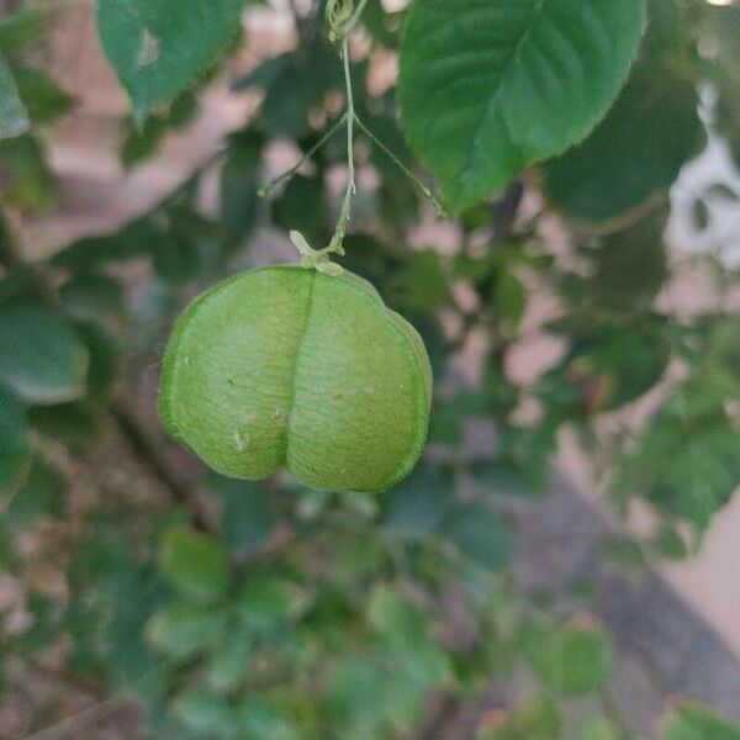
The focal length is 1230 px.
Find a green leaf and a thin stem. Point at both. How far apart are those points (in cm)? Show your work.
Green leaf: pixel (629, 149), depth ≈ 17.7 cm
Thin stem: pixel (349, 157), depth ≈ 13.1 cm
Offset in the image plane ≈ 4.1 cm
Depth offset = 17.7 − 13.1 = 4.6 cm
Total distance = √(offset in the image plane² + depth offset²) = √(4.1² + 4.6²) = 6.2 cm
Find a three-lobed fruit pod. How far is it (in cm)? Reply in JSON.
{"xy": [297, 381], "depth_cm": 13.3}
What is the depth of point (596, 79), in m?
0.134
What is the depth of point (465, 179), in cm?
13.9
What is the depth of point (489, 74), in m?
0.140
